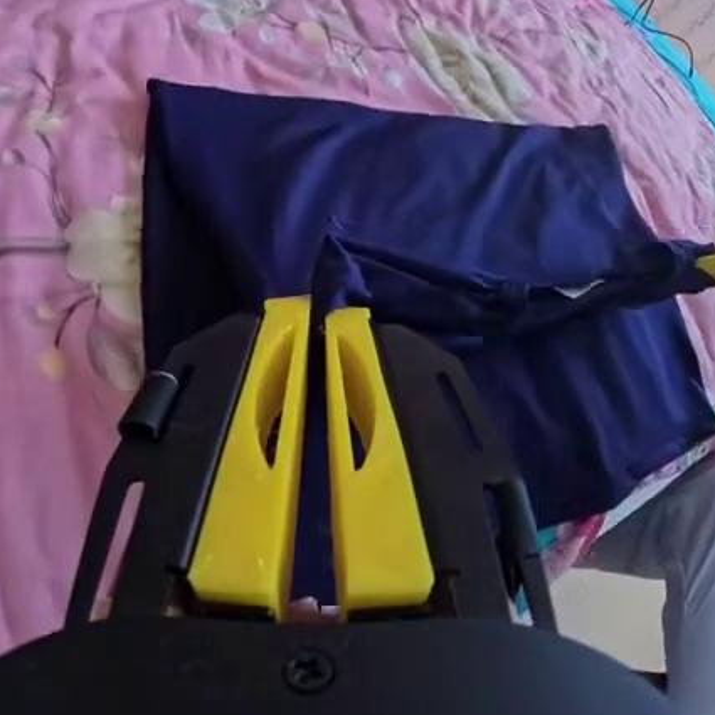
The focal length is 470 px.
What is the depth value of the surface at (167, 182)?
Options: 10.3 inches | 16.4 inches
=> 10.3 inches
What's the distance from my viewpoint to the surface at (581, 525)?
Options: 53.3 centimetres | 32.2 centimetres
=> 32.2 centimetres
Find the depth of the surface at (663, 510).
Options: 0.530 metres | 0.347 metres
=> 0.530 metres
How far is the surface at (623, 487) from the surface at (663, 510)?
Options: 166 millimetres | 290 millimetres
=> 290 millimetres
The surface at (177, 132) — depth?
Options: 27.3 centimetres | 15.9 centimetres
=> 27.3 centimetres
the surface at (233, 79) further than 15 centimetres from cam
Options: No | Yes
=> Yes
